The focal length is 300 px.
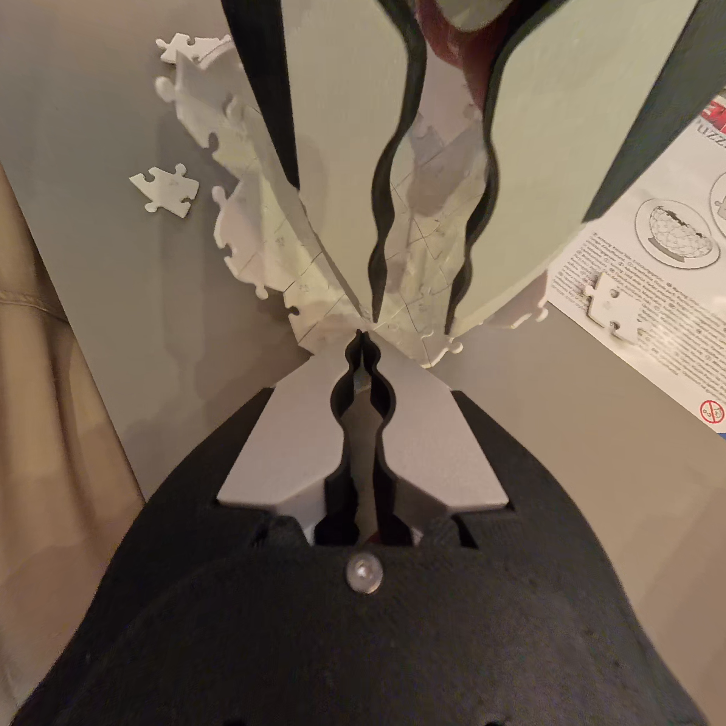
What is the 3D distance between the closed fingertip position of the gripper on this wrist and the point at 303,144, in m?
0.09

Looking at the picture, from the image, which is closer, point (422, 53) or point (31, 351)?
point (422, 53)

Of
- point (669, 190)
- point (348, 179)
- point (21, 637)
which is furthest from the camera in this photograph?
point (669, 190)

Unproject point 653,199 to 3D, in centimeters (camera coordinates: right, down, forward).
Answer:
(17.8, -10.0, 18.7)

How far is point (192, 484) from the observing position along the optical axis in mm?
67

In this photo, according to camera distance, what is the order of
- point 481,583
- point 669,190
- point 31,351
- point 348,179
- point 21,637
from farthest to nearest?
1. point 669,190
2. point 31,351
3. point 21,637
4. point 348,179
5. point 481,583

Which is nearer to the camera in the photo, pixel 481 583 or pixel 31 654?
pixel 481 583

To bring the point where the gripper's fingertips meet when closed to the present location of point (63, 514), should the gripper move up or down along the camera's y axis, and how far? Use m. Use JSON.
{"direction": "down", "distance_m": 0.085}

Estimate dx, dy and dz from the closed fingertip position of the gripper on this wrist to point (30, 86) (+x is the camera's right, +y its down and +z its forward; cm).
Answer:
(-20.9, -15.8, 3.8)

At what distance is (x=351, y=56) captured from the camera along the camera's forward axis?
2.44 inches

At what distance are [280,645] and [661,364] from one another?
213mm

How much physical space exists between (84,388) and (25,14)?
263 mm

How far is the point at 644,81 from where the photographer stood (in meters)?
0.05

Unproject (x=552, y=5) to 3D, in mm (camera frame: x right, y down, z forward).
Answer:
(32, -60, 51)

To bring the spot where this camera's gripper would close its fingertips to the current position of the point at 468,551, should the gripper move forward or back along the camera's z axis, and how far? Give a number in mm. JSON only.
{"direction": "back", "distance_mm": 100}

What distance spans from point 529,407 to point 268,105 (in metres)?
0.16

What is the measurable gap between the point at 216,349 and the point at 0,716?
7.25 inches

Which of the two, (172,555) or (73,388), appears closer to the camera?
(172,555)

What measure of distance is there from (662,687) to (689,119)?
93 mm

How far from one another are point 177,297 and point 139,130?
0.381ft

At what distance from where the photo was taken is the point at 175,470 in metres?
0.07

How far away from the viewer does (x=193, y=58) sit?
0.20 m

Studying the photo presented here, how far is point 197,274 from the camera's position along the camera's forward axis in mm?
167

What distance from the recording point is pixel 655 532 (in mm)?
144

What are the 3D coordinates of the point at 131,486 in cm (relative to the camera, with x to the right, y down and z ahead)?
(-11.1, 5.9, 14.6)

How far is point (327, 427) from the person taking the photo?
3.22 inches

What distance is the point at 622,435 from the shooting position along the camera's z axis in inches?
6.07
